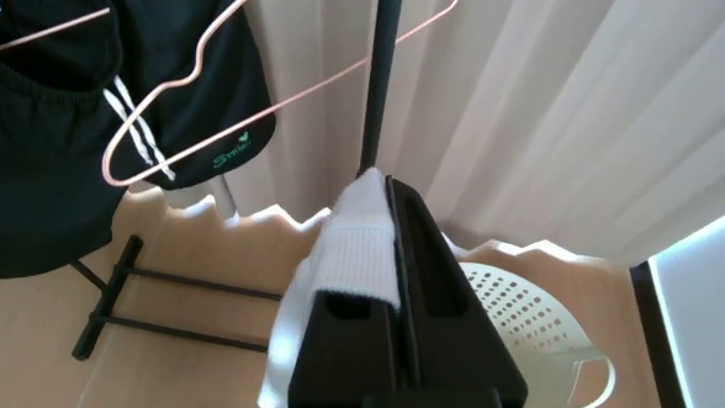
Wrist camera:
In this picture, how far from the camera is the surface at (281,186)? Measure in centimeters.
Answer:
around 126.3 centimeters
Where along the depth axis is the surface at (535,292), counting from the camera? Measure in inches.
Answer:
around 41.4 inches
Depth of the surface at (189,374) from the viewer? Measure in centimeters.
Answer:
around 112.4 centimeters
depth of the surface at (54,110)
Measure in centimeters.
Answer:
around 44.2 centimeters
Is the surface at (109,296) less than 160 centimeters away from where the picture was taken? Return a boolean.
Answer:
true
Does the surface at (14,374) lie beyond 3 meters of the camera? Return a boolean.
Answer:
false
